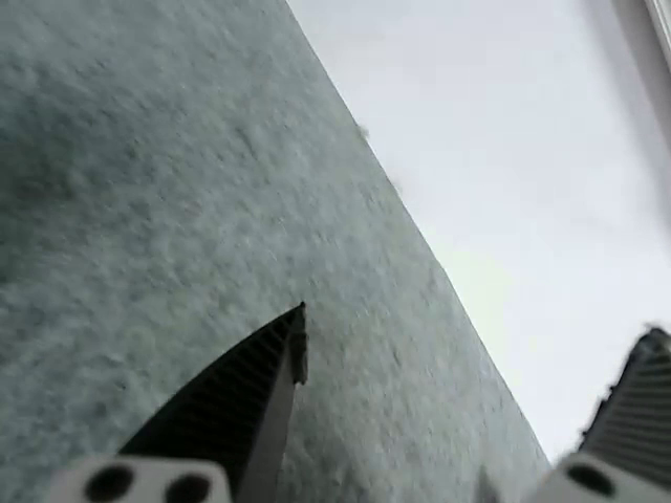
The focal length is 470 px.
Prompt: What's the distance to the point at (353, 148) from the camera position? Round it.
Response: 0.45 m

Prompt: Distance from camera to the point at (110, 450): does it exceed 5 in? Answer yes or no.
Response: Yes

